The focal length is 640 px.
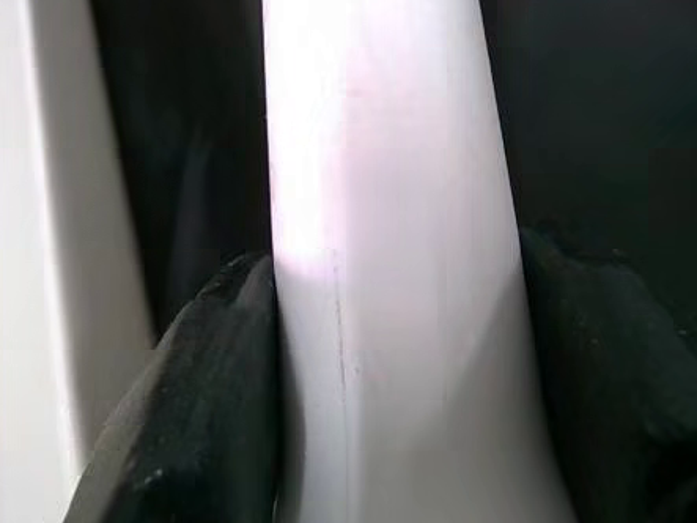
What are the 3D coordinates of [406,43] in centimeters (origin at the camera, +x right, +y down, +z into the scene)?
(0.8, -3.1, 8.8)

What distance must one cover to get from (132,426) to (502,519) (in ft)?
0.138

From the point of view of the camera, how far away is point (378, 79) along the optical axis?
0.086 m

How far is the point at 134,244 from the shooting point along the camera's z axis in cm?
14.1

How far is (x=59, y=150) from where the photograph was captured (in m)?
0.146

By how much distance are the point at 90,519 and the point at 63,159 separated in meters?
0.107

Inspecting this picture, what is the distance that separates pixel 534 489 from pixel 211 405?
3.9 cm

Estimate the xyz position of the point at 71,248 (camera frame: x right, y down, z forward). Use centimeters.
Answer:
(-5.8, -0.3, 13.4)

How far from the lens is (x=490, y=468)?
0.075 m

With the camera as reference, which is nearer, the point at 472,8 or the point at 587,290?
the point at 587,290

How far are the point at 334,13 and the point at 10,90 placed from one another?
11.0 centimetres

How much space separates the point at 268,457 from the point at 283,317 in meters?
0.017

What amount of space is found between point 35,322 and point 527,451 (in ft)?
0.320

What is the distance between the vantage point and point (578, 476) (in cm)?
7.4

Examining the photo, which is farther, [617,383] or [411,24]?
[411,24]

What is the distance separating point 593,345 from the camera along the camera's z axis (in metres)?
0.066

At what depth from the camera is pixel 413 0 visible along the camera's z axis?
0.091 meters

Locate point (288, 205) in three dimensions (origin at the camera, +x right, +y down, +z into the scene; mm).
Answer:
(-8, -8, 87)

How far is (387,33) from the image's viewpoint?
8.8 cm

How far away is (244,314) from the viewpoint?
7.5 cm
